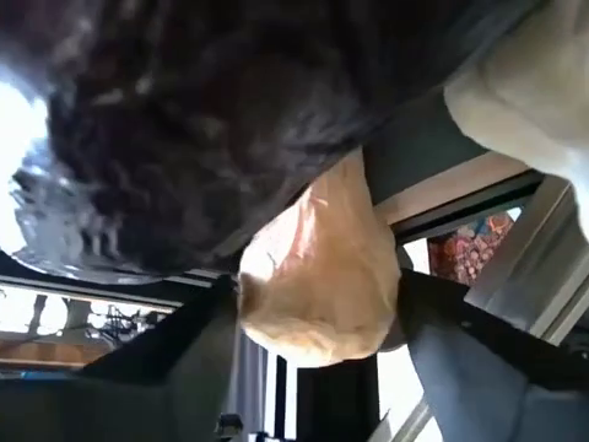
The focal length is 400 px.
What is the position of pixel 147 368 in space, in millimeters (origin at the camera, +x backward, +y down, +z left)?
(-59, 22, 22)

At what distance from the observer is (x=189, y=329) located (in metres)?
0.073

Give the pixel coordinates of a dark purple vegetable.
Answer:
[194,123]

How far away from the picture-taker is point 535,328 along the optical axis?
0.097 metres

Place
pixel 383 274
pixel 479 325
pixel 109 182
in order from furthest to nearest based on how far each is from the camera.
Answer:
pixel 383 274 → pixel 479 325 → pixel 109 182

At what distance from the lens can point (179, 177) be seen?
0.056 metres

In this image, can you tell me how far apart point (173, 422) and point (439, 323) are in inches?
2.15

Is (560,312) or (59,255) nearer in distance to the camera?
(59,255)

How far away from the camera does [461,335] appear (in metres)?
0.075

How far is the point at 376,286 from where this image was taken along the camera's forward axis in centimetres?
9.9

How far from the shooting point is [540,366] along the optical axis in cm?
6.1

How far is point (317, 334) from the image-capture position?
9.6cm

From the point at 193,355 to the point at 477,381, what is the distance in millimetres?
50

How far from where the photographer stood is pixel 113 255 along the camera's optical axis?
0.064m

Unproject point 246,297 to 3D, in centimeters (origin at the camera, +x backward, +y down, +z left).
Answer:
(-10.5, 2.0, 1.3)

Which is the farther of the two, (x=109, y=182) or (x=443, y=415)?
(x=443, y=415)

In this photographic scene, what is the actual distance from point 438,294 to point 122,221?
0.071 meters

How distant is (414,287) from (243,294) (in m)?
0.044
